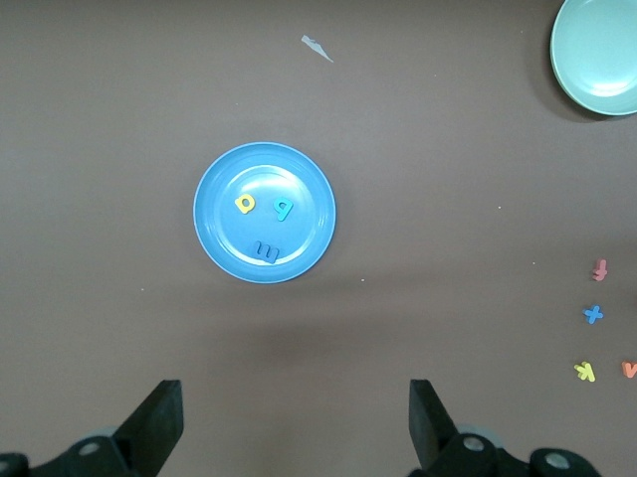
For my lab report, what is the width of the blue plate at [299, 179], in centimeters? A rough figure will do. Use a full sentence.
The span of the blue plate at [299, 179] from edge to edge is 20 cm.

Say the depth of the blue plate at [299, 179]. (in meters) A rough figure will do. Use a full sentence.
From the lens, the blue plate at [299, 179] is about 0.55 m away.

